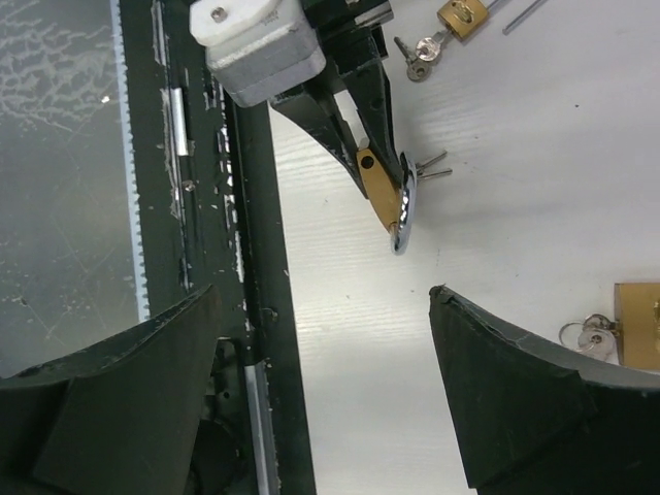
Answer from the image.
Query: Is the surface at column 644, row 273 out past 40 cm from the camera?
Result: no
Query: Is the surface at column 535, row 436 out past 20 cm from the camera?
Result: no
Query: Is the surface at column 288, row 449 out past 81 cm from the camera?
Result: no
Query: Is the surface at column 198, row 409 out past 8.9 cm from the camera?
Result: yes
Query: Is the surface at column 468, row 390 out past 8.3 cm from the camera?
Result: yes
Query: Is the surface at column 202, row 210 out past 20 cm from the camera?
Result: yes
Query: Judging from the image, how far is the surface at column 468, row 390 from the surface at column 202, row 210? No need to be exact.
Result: about 33 cm
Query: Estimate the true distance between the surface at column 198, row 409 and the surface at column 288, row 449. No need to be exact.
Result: about 29 cm
